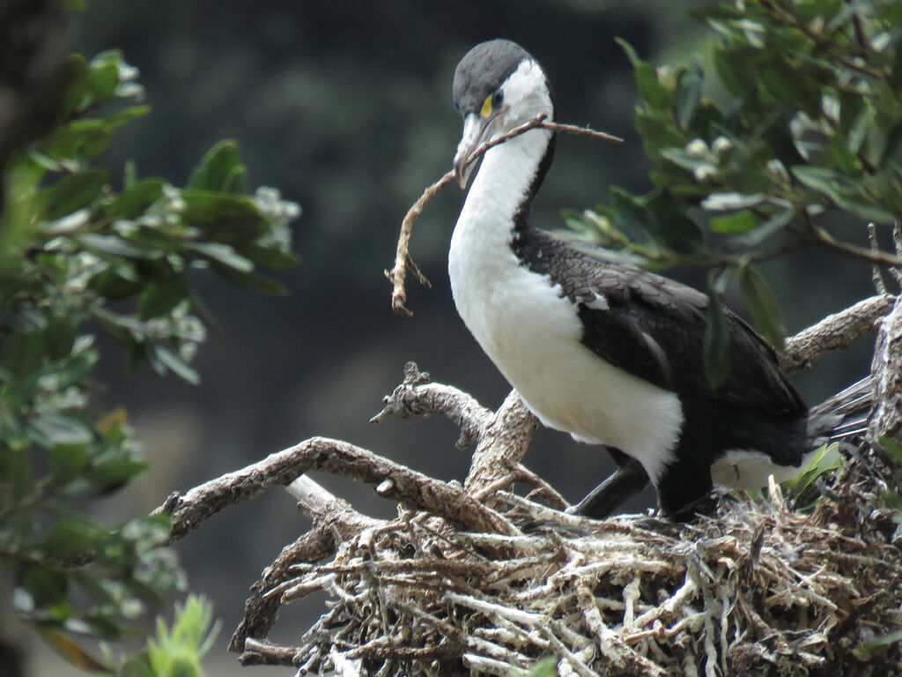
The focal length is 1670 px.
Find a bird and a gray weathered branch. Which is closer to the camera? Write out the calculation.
Bird: at (610, 324), depth ≈ 160.0 cm
Gray weathered branch: at (334, 464), depth ≈ 145.4 cm
Compare the depths: 145.4 < 160.0
Answer: gray weathered branch
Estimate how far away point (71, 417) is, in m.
0.94
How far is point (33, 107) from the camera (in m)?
0.85
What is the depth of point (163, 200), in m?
0.95
